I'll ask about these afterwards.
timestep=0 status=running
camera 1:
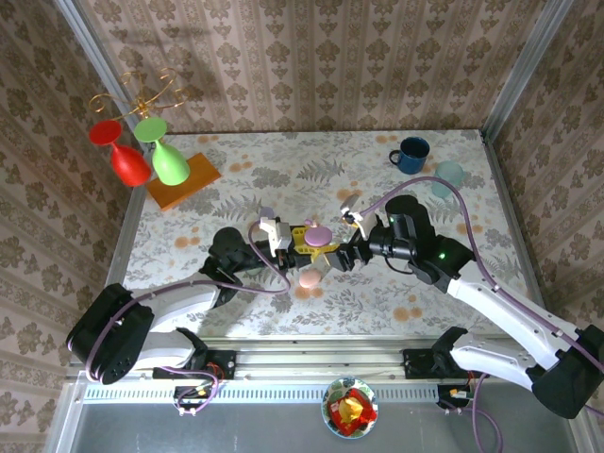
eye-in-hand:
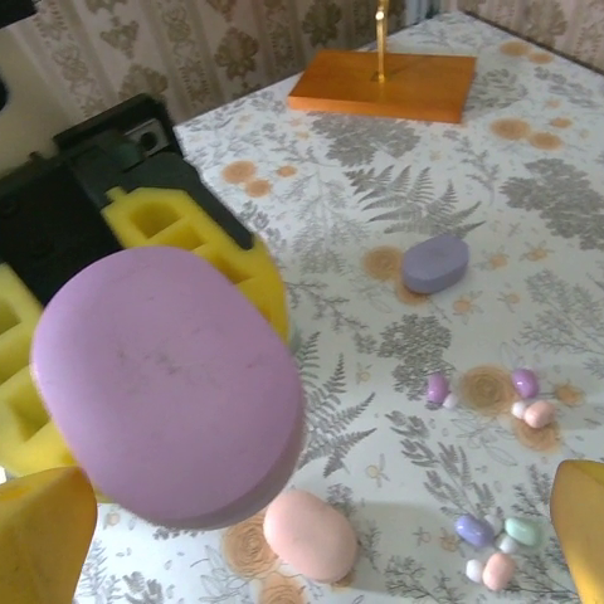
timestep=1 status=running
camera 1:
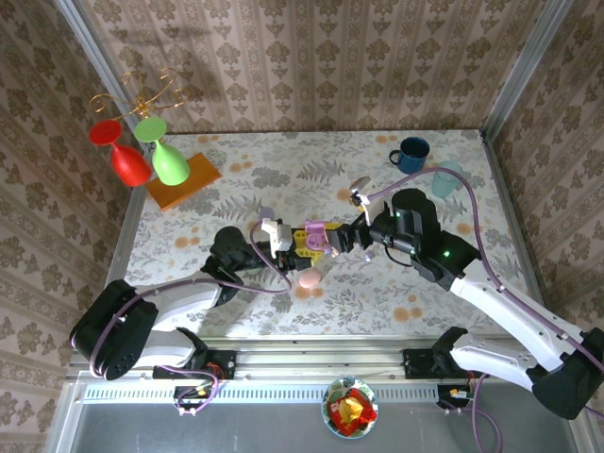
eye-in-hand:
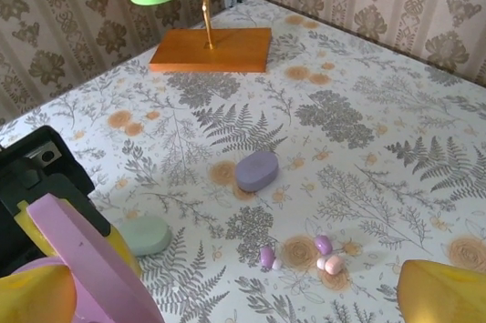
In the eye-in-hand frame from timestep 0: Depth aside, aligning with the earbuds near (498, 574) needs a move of 0.103 meters right and 0.185 meters down.
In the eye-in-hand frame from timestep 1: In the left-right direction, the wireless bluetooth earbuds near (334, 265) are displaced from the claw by 0.104 meters right.
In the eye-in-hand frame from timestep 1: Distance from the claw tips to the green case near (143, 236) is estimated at 0.327 meters.
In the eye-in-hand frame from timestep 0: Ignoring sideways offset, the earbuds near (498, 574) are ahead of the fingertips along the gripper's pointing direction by 0.114 meters.
